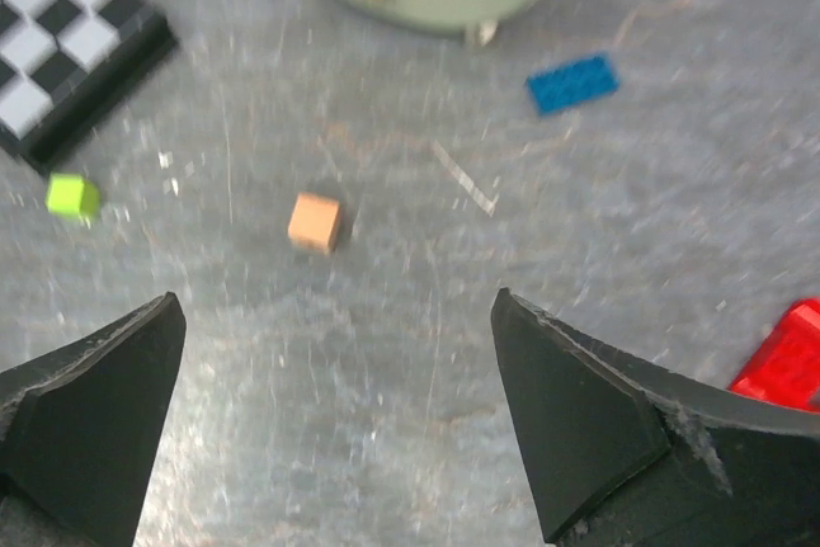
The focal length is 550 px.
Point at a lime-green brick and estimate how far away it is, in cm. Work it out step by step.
Position in the image: (74, 192)
Opposite edges: (72, 175), (72, 217)
Span in the image = 217 - 175 = 42 px
Real span ≈ 3.1 cm
Distance from the camera = focal length × real span / span in the image = 550 × 3.1 / 42 = 40.6 cm
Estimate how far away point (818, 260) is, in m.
0.380
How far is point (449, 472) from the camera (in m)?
0.359
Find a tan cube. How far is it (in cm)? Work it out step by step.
Position in the image: (316, 211)
Opposite edges: (308, 247), (321, 197)
Span in the image = √((321 - 308)² + (247 - 197)²) = 52 px
Real span ≈ 3.6 cm
Distance from the camera = focal length × real span / span in the image = 550 × 3.6 / 52 = 38.1 cm
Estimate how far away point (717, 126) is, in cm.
41.0
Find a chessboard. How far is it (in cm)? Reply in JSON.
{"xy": [22, 26], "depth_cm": 42.6}
